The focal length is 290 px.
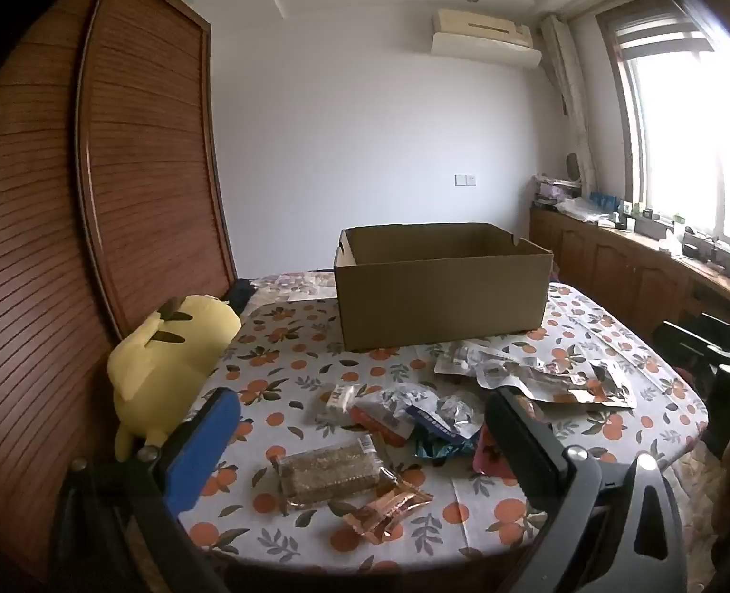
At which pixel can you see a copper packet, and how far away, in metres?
(389, 507), 0.171 metres

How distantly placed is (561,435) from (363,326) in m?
0.276

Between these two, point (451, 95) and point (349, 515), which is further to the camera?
point (451, 95)

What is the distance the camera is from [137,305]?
612 millimetres

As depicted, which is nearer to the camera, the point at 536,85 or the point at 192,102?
the point at 192,102

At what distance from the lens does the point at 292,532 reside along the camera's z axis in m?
0.164

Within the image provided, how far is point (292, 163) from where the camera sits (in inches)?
76.85

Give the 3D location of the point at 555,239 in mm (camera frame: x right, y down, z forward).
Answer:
(1394, -428, 1779)

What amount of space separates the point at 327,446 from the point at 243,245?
7.375 feet

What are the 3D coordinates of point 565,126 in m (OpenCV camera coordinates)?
(1.727, -1.491, 1.749)

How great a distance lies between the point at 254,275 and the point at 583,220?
2483 millimetres

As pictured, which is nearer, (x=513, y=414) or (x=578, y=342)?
(x=513, y=414)

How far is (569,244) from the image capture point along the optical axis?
1.629 meters

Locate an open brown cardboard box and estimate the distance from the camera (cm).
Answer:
(439, 286), 36.1 cm

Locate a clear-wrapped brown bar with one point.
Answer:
[330,472]

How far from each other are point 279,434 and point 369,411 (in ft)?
0.314

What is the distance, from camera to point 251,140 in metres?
1.860

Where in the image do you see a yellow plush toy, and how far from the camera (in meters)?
(170, 358), 0.505 meters

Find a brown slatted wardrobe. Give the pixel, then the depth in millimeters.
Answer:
(142,173), 618 millimeters

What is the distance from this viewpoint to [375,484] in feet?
0.669

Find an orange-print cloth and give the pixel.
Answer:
[289, 352]

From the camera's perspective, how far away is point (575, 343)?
35.2 cm

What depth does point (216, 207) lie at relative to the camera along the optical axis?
3.616ft
